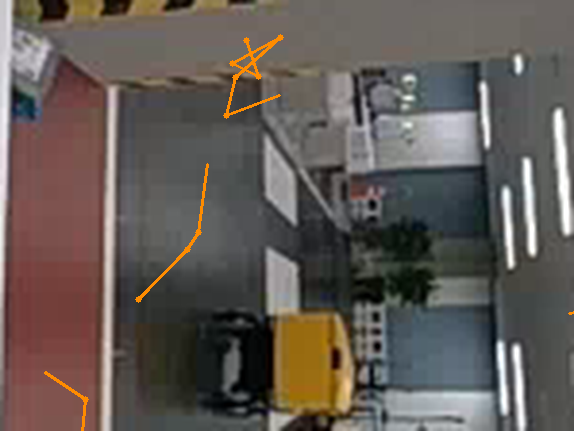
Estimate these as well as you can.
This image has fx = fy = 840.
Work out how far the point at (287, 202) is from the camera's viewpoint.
26.3 ft
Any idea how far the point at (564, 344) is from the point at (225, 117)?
17.5 ft
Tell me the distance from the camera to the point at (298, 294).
28.0 ft
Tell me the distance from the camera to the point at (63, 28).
8.0 ft
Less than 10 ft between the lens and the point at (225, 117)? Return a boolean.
false
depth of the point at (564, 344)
29.9 ft
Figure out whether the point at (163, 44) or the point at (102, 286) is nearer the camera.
the point at (163, 44)
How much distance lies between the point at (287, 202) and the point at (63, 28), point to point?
18.5 ft
